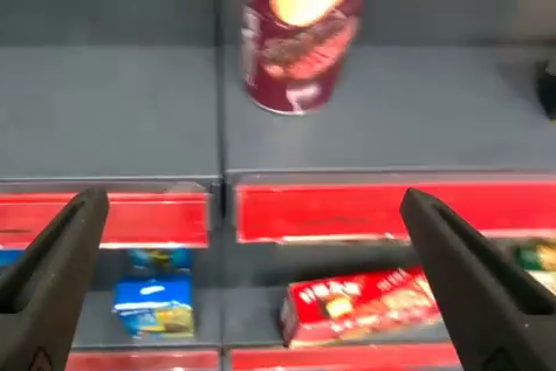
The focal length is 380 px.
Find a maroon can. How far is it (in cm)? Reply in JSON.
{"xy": [300, 53], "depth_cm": 23.7}
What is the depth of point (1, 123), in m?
0.273
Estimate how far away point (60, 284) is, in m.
0.088
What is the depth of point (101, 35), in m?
0.331
